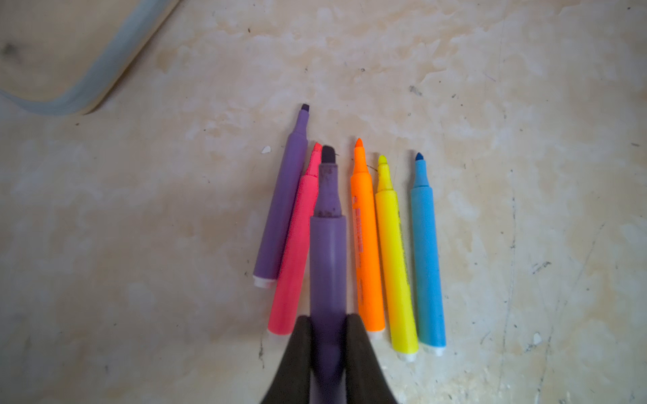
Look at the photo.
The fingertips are 5.6 cm off the table.
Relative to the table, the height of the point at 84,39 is 3.4 cm.
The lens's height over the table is 16.0 cm.
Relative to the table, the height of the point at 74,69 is 3.0 cm.
